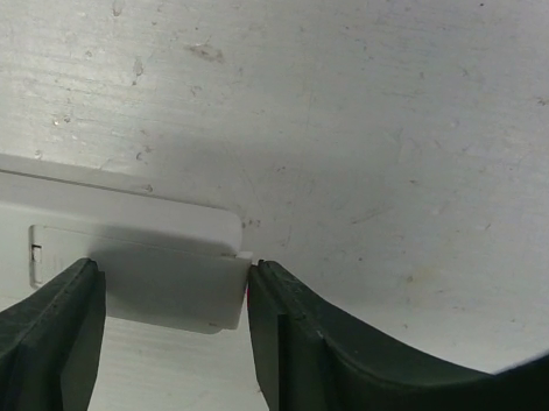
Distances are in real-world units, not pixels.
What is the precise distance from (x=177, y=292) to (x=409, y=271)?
0.245ft

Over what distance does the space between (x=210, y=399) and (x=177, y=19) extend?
14.1cm

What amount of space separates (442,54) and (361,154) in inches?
1.30

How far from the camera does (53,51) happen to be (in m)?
0.14

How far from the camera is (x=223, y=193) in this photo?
15.7 cm

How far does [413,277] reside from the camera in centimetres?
17.2

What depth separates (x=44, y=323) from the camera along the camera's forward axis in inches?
3.40

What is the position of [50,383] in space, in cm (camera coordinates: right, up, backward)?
(-3.9, -3.1, -8.3)

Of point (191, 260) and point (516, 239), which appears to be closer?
point (191, 260)

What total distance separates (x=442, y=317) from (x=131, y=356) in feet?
0.36

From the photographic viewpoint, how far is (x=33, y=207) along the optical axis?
13.5 cm

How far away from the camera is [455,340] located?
184mm

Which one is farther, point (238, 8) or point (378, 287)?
point (378, 287)

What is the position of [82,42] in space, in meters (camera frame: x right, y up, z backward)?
(-0.054, 0.046, -0.135)

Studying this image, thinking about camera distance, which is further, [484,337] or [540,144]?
[484,337]

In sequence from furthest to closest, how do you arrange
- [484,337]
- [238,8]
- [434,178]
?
1. [484,337]
2. [434,178]
3. [238,8]

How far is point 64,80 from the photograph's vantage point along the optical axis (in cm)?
13.9

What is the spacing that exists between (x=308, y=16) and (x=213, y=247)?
0.218 ft

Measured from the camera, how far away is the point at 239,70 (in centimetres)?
14.0

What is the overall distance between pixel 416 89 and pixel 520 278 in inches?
2.84

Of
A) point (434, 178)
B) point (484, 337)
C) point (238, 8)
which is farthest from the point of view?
point (484, 337)

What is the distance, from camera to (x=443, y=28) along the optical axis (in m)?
0.14

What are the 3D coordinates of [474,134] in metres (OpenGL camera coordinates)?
(0.054, 0.020, -0.151)
